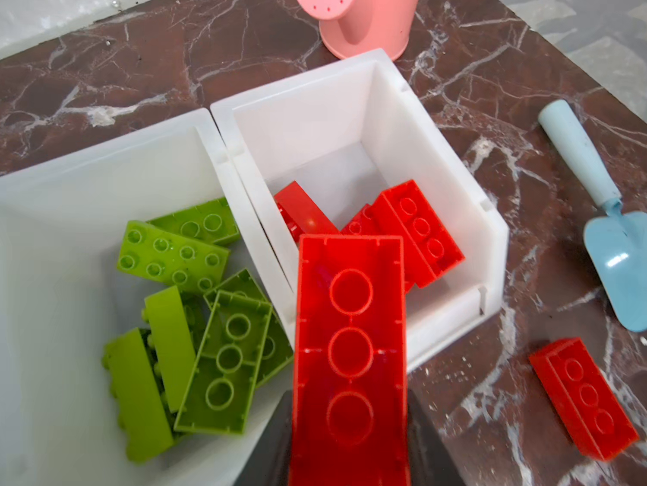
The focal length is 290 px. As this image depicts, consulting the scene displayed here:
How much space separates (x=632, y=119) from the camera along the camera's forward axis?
27.9cm

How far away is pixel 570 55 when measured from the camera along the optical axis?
352mm

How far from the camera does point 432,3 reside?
1.077 feet

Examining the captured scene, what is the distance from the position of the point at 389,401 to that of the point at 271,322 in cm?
12.4

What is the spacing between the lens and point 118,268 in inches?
7.85

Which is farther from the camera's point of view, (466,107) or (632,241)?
(466,107)

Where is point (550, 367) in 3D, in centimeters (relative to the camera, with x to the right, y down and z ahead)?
(15.4, 7.8, 18.3)

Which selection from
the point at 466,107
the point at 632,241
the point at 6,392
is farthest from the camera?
the point at 466,107

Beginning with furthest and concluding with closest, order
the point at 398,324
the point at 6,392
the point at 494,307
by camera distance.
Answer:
the point at 494,307, the point at 6,392, the point at 398,324

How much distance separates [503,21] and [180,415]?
45.8 centimetres

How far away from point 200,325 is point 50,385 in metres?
0.072

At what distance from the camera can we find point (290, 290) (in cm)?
14.2

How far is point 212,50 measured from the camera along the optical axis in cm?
29.6

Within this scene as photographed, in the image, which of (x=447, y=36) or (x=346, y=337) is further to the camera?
(x=447, y=36)

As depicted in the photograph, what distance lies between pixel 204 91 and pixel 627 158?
0.419m

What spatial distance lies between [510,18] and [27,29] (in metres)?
0.513

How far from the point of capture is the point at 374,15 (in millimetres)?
246

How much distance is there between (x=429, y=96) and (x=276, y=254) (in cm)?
23.7

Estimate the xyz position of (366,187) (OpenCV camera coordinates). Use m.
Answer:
(0.038, -0.045, 0.247)

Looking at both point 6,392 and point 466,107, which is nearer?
point 6,392

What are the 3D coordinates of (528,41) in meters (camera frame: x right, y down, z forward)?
(0.237, -0.217, 0.312)

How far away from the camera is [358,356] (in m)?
0.081

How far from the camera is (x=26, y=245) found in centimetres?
16.4
